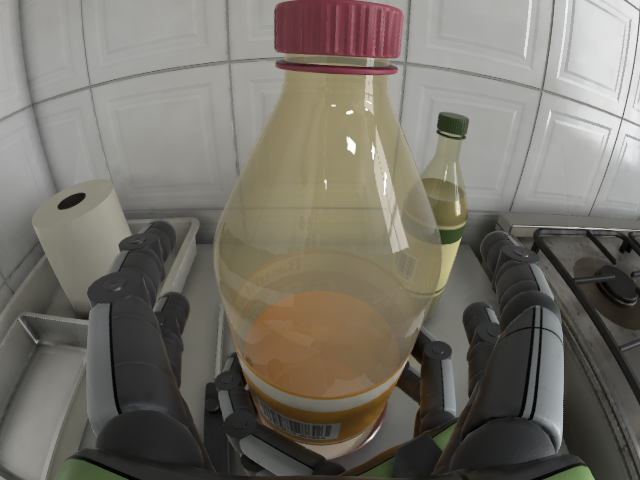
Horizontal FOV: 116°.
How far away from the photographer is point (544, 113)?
41.1 centimetres

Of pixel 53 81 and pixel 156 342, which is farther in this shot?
pixel 53 81

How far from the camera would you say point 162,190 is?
49.2 cm

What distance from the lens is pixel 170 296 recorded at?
0.136 meters

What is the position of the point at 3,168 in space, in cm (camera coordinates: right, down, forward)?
(-52.5, -11.9, 32.5)

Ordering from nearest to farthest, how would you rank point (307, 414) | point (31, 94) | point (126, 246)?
point (126, 246)
point (307, 414)
point (31, 94)

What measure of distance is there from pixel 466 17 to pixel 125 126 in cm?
54.3

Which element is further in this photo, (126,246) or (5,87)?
(5,87)

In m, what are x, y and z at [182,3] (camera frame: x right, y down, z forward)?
(-0.189, -0.325, 0.320)

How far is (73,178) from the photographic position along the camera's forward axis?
1.523ft

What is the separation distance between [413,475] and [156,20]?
20.90 inches

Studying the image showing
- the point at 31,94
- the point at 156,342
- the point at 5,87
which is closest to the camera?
the point at 156,342

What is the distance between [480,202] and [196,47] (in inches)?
20.68

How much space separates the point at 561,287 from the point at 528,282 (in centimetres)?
40.8

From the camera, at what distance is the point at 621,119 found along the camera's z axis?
396 millimetres

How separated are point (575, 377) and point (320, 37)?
435 millimetres

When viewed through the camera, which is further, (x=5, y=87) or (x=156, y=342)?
(x=5, y=87)

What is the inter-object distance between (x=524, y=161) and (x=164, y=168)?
2.029 feet

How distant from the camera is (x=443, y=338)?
0.389 meters

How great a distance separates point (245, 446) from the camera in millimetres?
123

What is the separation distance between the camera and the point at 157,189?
0.491 metres

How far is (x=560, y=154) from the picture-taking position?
0.452 m

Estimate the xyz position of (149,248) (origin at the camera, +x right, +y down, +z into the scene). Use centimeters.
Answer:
(-6.0, 0.3, 10.0)
